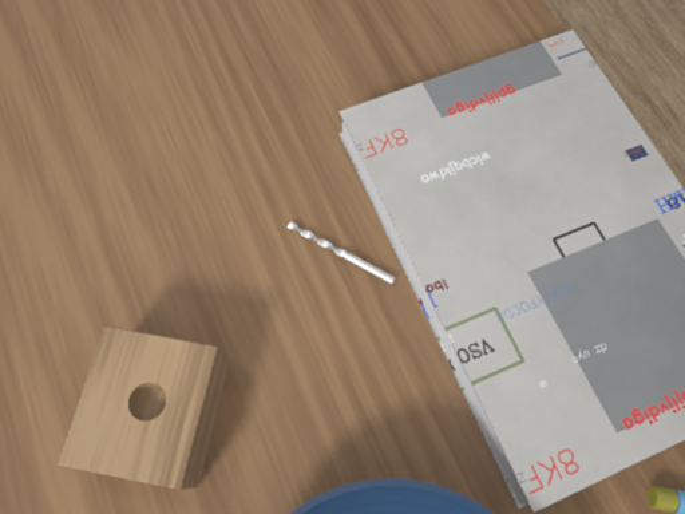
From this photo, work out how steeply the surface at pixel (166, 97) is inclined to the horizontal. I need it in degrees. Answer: 0 deg
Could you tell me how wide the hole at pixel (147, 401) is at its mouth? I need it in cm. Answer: 2 centimeters
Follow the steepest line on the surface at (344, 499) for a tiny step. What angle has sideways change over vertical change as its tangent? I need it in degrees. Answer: 30 deg
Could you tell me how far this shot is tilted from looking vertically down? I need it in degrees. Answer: 20 deg
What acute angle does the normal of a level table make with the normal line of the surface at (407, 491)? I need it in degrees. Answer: 60 deg
